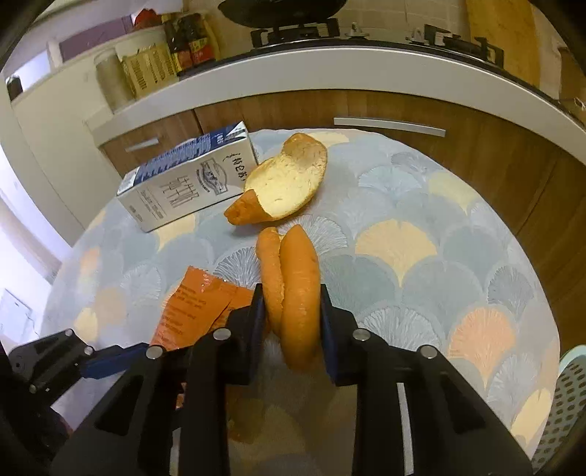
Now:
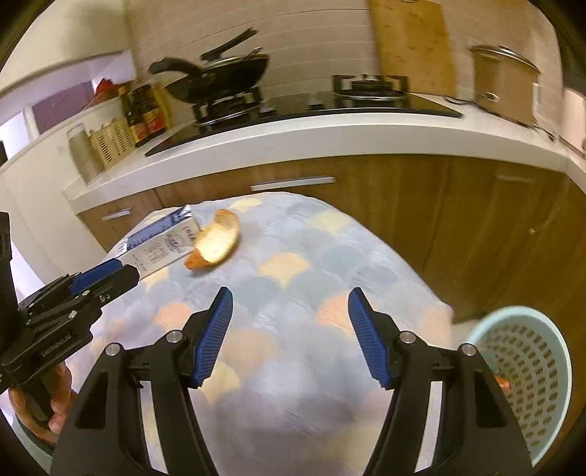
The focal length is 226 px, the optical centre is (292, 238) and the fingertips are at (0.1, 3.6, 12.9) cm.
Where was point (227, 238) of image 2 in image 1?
[301, 181]
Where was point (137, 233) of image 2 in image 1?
[156, 160]
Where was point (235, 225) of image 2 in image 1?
[319, 161]
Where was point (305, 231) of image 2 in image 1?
[424, 195]
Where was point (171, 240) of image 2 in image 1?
[207, 172]
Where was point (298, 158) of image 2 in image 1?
[408, 92]
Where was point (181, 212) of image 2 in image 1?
[230, 131]
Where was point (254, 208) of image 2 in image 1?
[341, 146]
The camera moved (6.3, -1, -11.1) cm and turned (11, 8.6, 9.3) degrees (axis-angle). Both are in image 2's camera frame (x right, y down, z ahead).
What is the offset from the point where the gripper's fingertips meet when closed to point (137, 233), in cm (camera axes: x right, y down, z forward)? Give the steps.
In image 1: (156, 160)
Lens distortion: too large to triangulate
Depth by eye ≈ 27.0 cm
Right of the camera ≈ -22.2 cm
Down from the camera ≈ -0.7 cm
From the fingertips = (right, down, depth) - fingertips = (-22.2, -0.7, 27.0) - (0.1, 3.6, 12.9) = (-22.3, -4.3, 14.1) cm
Between the fingers? no
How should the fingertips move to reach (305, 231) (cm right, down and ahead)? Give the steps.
In image 1: (424, 195)
Lens distortion: too large to triangulate
Depth by eye ≈ 29.7 cm
Right of the camera ≈ 1.8 cm
Down from the camera ≈ -0.8 cm
From the fingertips = (right, down, depth) - fingertips = (1.8, -0.8, 29.7) - (0.1, 3.6, 12.9) = (1.7, -4.4, 16.8) cm
Between the fingers? no
